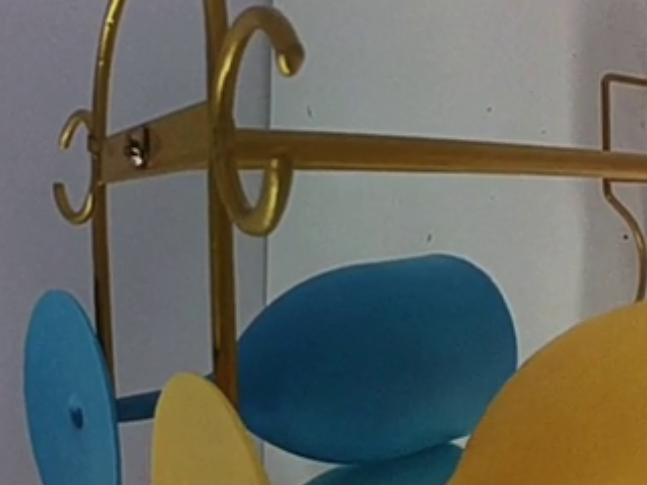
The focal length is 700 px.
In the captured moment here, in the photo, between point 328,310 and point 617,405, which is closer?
point 617,405

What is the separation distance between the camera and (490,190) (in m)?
0.513

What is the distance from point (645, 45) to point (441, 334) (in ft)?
0.851

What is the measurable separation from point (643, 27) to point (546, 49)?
0.082m

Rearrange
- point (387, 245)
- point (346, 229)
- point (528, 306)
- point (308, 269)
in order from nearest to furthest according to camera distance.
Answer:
point (528, 306), point (387, 245), point (346, 229), point (308, 269)

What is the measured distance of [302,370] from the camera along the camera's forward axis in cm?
23.0

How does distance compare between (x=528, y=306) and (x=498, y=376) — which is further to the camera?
(x=528, y=306)

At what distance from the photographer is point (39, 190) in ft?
2.276

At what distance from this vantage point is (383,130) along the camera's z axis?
2.056 feet

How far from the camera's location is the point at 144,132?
0.152 m

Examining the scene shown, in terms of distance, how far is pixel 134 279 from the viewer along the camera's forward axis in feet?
2.481

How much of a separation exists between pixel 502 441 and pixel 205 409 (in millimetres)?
65

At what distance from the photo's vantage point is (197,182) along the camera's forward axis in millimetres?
787

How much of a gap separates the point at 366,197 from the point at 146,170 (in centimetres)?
50.2

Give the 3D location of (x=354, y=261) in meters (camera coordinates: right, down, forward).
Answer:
(0.030, 0.019, 0.675)

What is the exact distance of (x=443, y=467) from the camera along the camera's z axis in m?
0.267

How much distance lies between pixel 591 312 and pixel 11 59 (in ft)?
1.983

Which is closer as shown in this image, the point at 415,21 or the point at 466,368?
the point at 466,368

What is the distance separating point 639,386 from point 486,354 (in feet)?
0.392

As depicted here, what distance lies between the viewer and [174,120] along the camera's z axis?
144 millimetres

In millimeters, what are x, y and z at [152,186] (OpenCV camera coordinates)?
(-191, -62, 759)

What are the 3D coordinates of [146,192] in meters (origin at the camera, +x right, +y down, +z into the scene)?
(-0.197, -0.055, 0.756)

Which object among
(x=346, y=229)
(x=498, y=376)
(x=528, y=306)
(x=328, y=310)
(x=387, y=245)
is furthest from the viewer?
(x=346, y=229)
